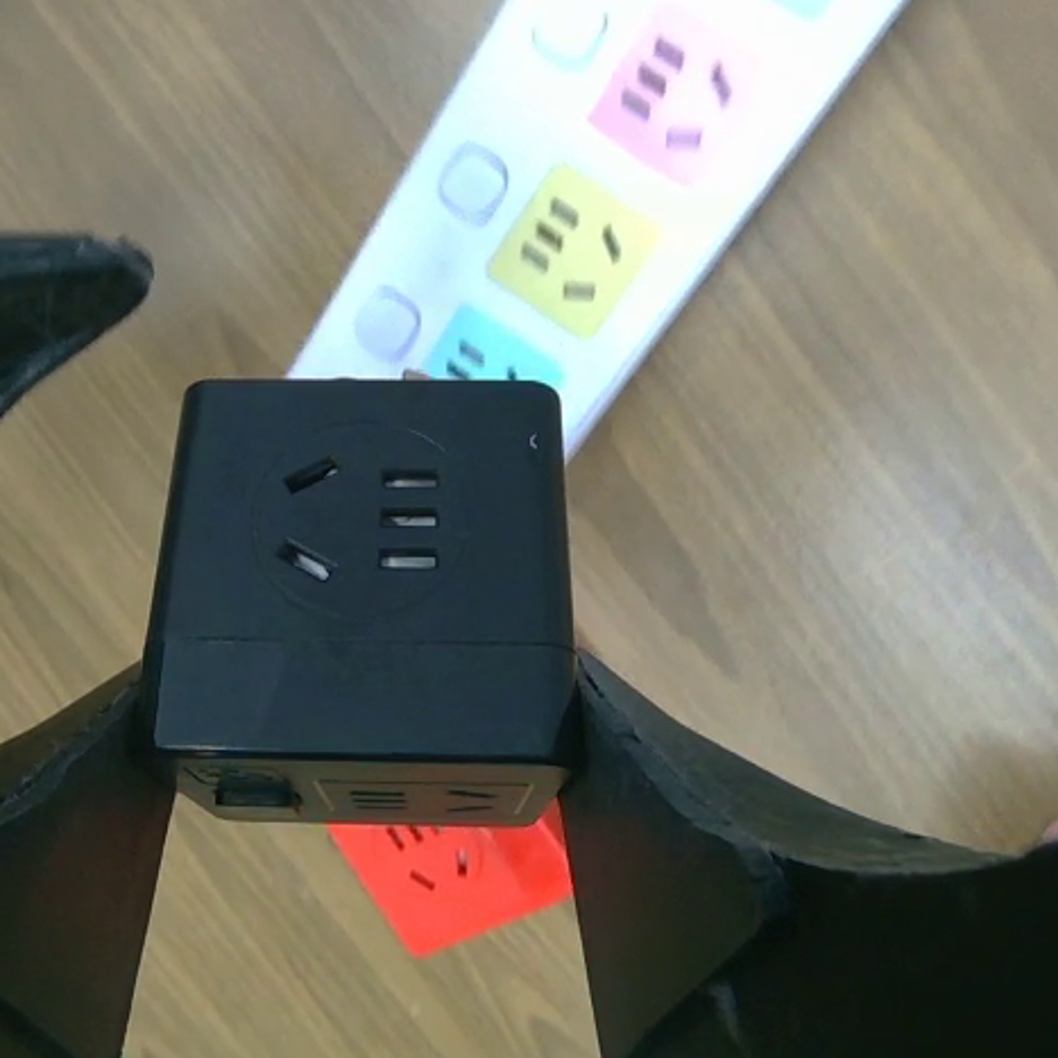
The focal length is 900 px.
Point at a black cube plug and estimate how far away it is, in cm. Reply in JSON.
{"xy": [361, 658], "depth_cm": 12.0}
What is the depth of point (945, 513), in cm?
23.7
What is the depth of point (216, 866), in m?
0.346
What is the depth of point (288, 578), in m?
0.125
